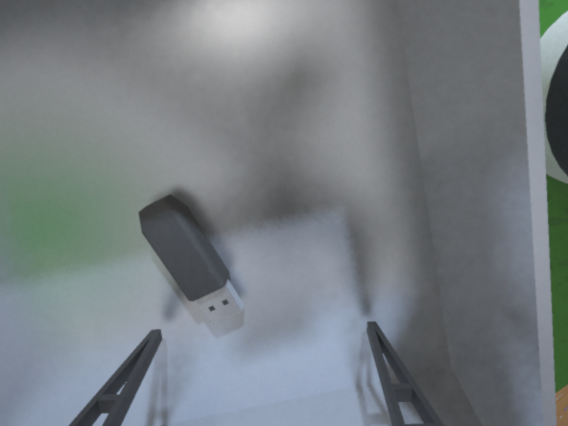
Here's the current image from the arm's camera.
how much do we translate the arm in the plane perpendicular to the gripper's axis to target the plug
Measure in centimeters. Left by 2.2 cm, up by 3.2 cm
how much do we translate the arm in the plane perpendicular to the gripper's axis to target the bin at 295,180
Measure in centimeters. Right by 1.1 cm, up by 5.4 cm
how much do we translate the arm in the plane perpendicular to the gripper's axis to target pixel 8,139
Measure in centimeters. Left by 7.8 cm, up by 6.7 cm
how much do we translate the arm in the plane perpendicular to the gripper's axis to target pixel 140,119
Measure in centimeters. Left by 3.6 cm, up by 7.3 cm
